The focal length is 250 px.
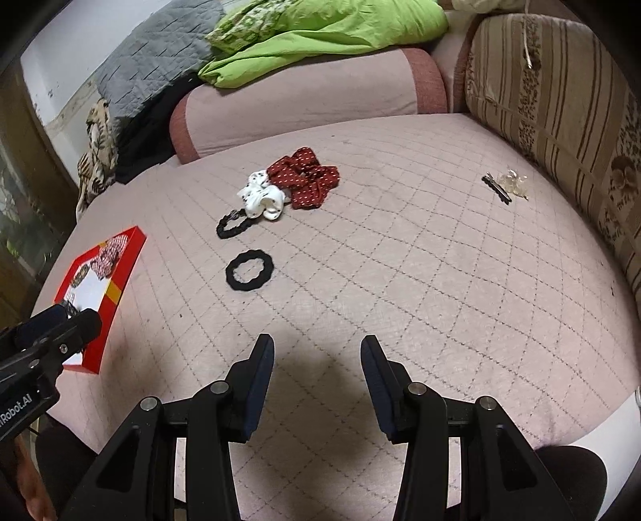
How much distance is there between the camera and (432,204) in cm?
26.8

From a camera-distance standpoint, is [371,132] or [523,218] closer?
[523,218]

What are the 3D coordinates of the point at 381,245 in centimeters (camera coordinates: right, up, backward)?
(6.7, 3.2, -24.8)

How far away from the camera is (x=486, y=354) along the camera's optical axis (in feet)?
0.498

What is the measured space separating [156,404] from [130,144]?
0.933 meters

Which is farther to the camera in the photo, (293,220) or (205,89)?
(205,89)

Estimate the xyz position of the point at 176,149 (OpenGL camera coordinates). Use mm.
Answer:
(-428, 387, -592)

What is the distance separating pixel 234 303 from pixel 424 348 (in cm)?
18.4

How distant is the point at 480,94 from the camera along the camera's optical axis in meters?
0.368

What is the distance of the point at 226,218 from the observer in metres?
0.331

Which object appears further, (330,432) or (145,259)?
(145,259)

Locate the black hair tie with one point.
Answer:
(249, 269)

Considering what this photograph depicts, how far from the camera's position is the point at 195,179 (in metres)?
0.469

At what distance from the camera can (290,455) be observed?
5.69 inches

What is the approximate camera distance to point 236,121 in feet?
1.755

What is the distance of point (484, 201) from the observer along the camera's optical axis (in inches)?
9.99

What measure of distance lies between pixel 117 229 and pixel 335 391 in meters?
0.598

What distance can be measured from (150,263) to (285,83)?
0.519 meters
